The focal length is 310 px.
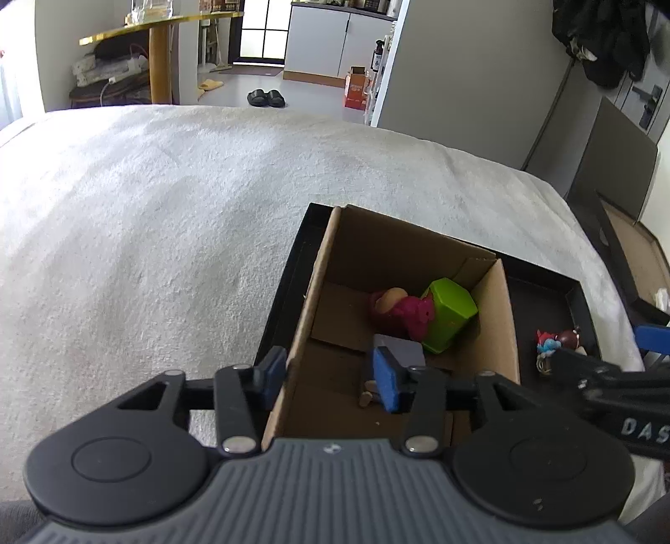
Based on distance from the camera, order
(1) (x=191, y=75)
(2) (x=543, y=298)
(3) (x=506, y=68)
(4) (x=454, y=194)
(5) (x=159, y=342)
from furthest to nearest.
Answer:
(1) (x=191, y=75), (3) (x=506, y=68), (4) (x=454, y=194), (2) (x=543, y=298), (5) (x=159, y=342)

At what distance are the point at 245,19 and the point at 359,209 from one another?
3.233 meters

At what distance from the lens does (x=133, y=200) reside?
36.9 cm

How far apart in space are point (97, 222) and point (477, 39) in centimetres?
162.2

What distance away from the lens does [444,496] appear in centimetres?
4.4

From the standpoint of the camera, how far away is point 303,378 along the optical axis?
0.804 ft

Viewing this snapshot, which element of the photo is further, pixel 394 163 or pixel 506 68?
pixel 506 68

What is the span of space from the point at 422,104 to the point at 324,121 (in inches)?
39.89

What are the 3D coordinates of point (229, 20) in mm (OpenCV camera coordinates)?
(-976, -2508, 2107)

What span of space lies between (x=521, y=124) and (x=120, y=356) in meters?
1.868

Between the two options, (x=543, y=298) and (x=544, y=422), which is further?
(x=543, y=298)

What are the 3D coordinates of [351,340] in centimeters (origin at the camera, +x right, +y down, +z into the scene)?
(1.8, 5.3, 27.3)

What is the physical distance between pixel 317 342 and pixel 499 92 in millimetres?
1629

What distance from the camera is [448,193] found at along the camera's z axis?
0.514m

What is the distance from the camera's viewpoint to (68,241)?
300 millimetres

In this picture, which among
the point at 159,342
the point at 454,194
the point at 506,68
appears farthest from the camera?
the point at 506,68

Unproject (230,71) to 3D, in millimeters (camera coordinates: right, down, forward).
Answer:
(-942, -1952, 2334)

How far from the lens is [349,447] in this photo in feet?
0.194

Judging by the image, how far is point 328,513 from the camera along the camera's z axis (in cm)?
4.2

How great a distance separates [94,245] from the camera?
0.994ft

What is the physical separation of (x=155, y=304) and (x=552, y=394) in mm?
441

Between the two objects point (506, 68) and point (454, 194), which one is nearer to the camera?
point (454, 194)

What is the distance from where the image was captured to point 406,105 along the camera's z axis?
137.1cm
